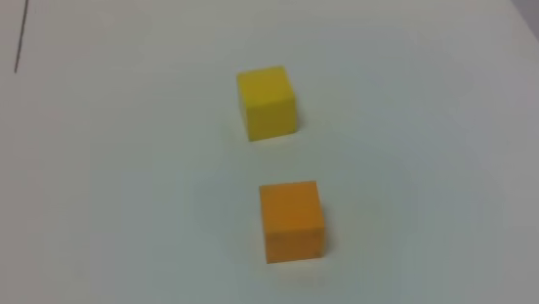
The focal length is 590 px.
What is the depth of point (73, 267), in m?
0.412
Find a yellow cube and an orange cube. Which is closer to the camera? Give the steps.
Yellow cube: pixel (267, 101), depth ≈ 46.1 cm
Orange cube: pixel (291, 221), depth ≈ 39.1 cm
Compare the depths: 39.1 < 46.1
Closer to the camera: orange cube
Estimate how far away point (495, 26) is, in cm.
58.9
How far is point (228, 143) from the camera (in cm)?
48.8
